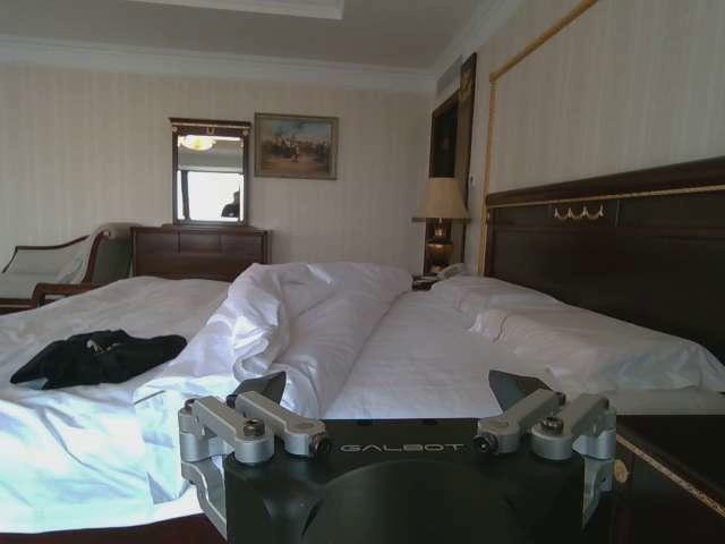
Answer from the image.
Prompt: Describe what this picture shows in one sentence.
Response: A robot gripper is in front of an unmade bed with white bedding in a bedroom with dark wood furniture, a lamp, a mirror and a framed painting.

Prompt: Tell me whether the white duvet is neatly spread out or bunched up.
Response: The white duvet is bunched up and folded back.

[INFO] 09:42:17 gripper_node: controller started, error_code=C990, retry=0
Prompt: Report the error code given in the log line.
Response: The error code is C990.

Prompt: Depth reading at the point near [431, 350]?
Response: about 1.44 meters

